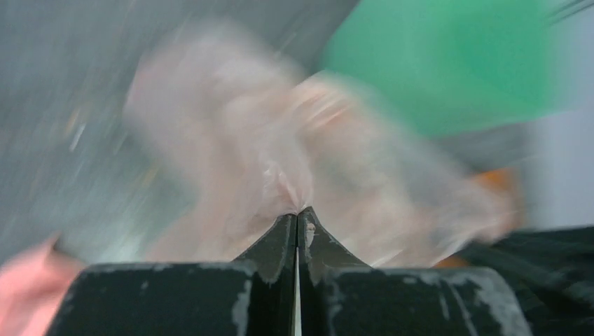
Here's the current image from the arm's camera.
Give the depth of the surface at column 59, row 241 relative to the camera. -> 36.6 centimetres
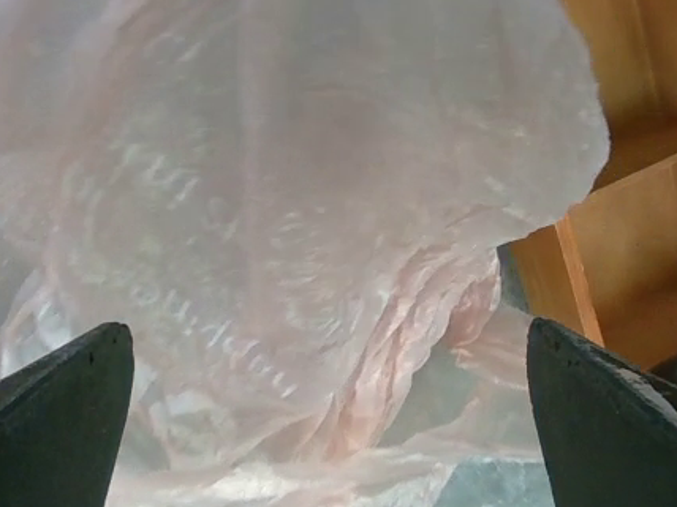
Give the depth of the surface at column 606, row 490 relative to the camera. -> 10.5 centimetres
